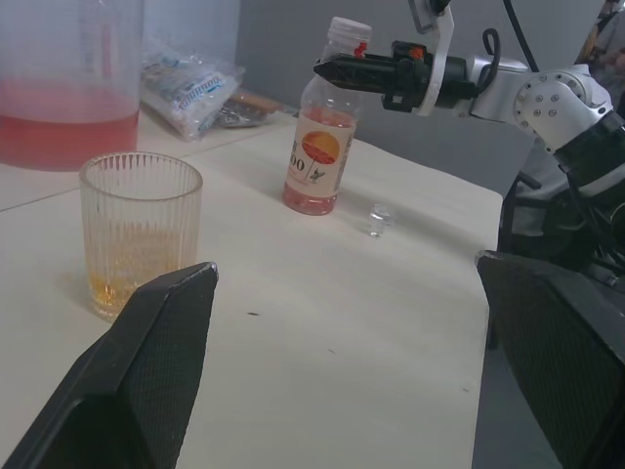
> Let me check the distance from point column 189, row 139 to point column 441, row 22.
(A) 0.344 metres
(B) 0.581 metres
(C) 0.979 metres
A
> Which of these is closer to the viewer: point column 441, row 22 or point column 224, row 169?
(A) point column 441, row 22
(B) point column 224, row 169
A
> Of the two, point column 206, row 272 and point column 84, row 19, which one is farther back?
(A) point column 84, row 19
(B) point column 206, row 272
A
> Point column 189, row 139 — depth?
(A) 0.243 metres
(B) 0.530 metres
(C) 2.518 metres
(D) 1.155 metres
B
